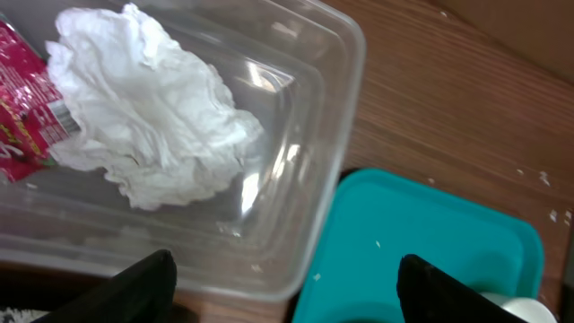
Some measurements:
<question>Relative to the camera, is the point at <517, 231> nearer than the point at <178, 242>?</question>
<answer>Nope.</answer>
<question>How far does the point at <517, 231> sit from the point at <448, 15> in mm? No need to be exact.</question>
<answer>276</answer>
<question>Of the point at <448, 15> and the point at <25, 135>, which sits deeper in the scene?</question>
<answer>point at <448, 15></answer>
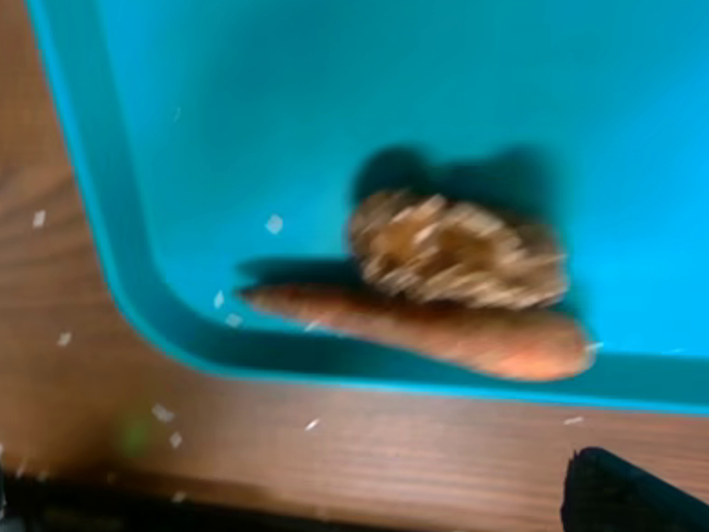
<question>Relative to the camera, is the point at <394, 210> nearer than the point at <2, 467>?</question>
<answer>Yep.</answer>
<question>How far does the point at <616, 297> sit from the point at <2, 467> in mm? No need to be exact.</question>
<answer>336</answer>
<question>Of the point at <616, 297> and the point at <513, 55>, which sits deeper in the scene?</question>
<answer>point at <616, 297></answer>
